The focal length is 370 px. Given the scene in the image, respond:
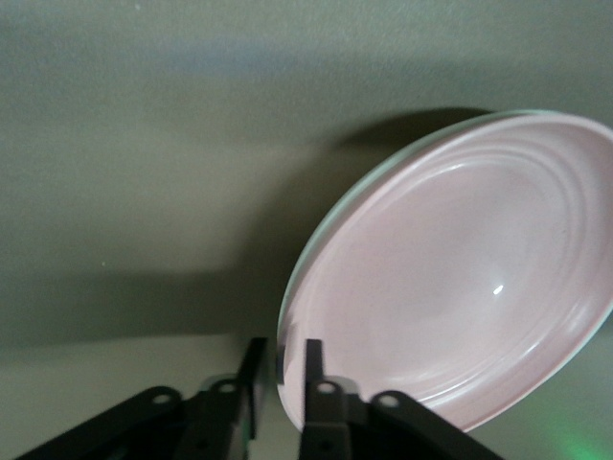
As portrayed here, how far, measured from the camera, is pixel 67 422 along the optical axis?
0.622 feet

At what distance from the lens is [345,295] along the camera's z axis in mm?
165

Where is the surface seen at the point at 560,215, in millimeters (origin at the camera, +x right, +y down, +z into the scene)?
(115, -9, 168)

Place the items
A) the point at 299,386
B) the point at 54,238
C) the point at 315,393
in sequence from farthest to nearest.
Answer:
the point at 299,386
the point at 54,238
the point at 315,393

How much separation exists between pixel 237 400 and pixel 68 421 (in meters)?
0.135

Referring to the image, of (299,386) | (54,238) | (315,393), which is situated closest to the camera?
(315,393)

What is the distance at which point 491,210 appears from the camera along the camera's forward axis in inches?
6.27

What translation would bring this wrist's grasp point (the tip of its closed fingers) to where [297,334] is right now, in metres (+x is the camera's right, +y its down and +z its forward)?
(0.005, -0.016, 0.004)

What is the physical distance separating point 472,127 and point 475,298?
3.42 inches

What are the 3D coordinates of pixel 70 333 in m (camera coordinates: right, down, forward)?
(-0.108, 0.045, 0.166)

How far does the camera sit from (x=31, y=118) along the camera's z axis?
0.411 feet

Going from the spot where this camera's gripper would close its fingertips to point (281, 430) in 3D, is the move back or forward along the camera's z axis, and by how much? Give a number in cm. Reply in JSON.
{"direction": "forward", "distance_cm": 6.7}

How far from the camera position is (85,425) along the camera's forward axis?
0.331 ft

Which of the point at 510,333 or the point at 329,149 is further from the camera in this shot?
the point at 510,333

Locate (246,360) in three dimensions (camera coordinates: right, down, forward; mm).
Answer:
(-24, 48, 140)

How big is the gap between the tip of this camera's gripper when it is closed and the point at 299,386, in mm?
21

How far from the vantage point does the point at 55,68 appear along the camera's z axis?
0.120m

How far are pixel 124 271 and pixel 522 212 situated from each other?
0.576ft

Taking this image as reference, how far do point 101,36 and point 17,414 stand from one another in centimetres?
18.0

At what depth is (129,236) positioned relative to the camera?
0.152 meters

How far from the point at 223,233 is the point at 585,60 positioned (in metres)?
0.175

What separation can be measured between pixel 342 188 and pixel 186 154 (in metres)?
0.066

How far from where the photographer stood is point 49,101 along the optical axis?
0.407 feet

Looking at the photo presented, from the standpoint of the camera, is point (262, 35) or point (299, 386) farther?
point (299, 386)

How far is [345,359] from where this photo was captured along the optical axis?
18.2 centimetres

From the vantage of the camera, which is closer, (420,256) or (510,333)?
(420,256)

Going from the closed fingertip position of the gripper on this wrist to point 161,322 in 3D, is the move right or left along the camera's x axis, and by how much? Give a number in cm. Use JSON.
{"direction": "left", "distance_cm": 5.9}
